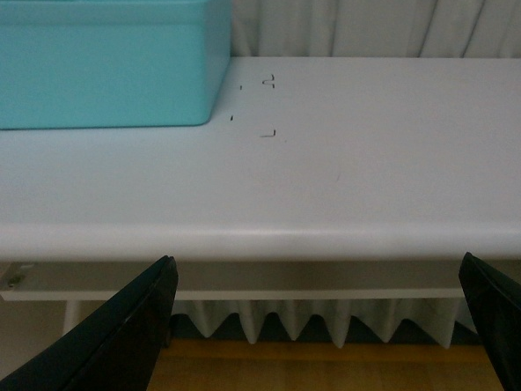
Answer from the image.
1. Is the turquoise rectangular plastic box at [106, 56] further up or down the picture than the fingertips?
up
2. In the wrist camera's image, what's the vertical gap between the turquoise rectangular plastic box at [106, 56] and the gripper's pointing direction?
up: 0.012 meters
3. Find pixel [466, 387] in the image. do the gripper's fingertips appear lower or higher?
higher
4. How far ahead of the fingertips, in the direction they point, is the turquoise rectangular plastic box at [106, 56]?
0.251 meters
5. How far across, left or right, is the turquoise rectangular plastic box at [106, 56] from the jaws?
left: 0.165 meters
